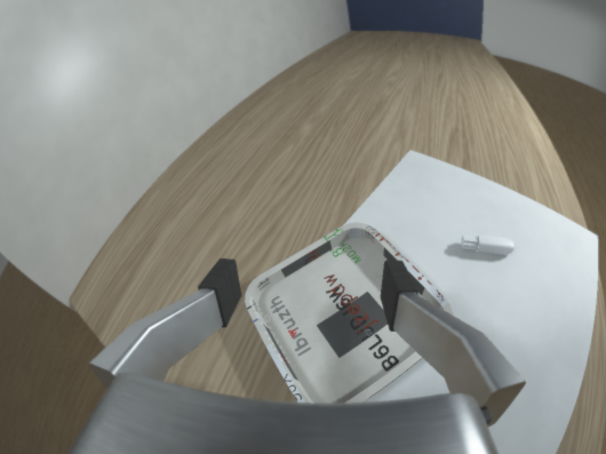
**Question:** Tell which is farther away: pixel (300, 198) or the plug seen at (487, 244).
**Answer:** Pixel (300, 198).

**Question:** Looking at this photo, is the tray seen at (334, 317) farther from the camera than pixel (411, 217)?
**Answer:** No.

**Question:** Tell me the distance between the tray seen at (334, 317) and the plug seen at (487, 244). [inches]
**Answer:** 6.2 inches.

